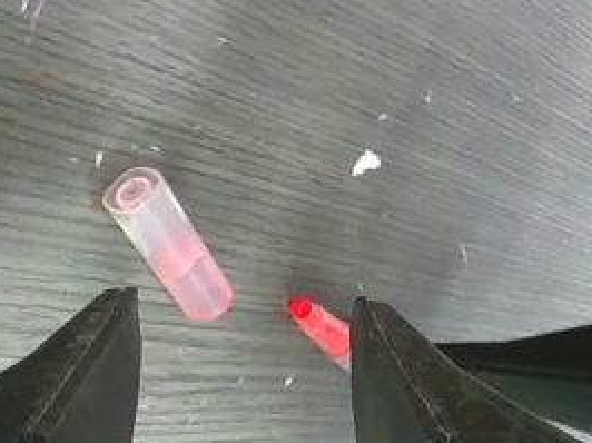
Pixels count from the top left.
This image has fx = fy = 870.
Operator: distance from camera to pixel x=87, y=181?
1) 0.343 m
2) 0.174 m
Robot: 2) 0.174 m
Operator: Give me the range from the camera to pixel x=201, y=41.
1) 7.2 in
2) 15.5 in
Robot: 1) 7.2 in
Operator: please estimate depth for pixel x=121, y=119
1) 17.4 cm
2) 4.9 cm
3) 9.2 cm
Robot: 1) 17.4 cm
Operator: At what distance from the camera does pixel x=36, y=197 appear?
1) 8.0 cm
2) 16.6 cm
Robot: 2) 16.6 cm
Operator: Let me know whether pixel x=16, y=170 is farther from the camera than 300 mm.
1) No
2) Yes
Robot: 1) No
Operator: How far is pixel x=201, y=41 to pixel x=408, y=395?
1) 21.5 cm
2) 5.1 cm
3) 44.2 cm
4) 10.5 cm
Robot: 4) 10.5 cm
